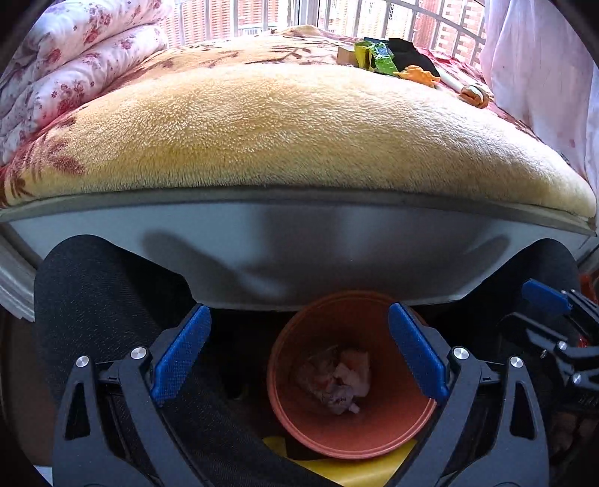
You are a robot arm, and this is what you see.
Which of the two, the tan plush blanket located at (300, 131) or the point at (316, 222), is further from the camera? The point at (316, 222).
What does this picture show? A view past gripper jaws with blue pads shows a bin with some trash in it below a window ledge covered with a fluffy blanket, with folded bedding and small items on top.
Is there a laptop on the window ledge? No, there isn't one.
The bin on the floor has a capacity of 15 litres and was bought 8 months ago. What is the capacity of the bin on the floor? The bin has a capacity of 15 litres.
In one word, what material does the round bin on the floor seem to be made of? Plastic
